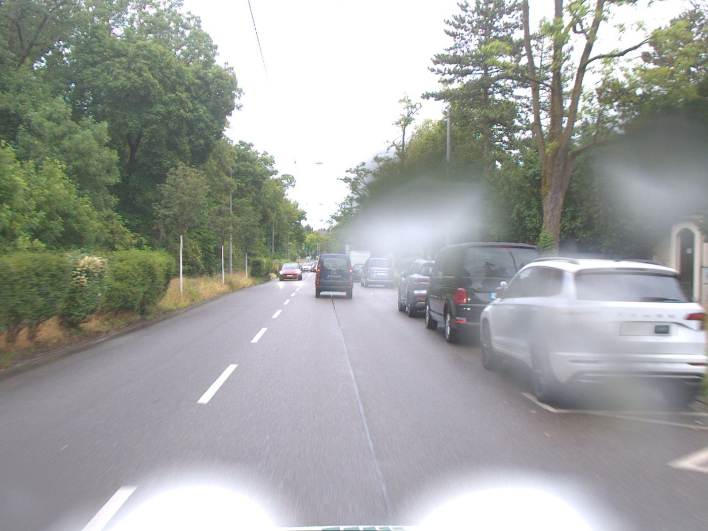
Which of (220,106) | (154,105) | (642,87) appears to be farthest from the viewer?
(220,106)

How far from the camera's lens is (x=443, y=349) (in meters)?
13.1

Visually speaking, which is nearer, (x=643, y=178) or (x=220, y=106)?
(x=643, y=178)

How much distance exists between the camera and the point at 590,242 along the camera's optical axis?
22917mm

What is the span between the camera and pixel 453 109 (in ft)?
160

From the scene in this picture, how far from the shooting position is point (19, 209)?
27273mm

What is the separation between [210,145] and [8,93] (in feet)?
41.9

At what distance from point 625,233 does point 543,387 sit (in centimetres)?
1415

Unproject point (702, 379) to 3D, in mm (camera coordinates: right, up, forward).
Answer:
(3644, -1141, 7559)

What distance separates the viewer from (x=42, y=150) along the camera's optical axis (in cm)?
3211

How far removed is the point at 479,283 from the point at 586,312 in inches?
237

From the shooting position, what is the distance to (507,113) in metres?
40.8

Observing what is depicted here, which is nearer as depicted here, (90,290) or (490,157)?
(90,290)

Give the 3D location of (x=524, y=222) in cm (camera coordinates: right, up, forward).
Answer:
(680, 165, 2871)

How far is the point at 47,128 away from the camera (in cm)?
3249

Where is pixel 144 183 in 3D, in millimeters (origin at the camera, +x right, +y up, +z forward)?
(-12938, 4794, 43805)

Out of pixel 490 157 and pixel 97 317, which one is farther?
pixel 490 157

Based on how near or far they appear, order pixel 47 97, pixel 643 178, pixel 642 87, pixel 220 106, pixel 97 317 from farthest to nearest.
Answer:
pixel 220 106, pixel 47 97, pixel 643 178, pixel 642 87, pixel 97 317

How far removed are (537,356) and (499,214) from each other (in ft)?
68.0

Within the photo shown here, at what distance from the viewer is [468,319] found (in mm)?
13739

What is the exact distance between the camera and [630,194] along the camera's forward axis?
2054 centimetres

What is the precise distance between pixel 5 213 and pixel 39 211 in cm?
572

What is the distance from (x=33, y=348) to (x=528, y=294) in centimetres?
813
